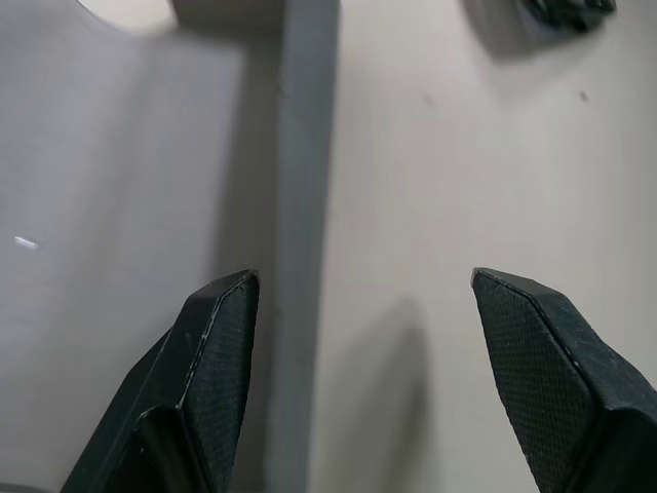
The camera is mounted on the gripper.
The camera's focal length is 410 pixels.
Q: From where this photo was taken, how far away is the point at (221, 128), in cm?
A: 12.8cm
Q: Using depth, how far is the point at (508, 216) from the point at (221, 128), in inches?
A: 3.7in
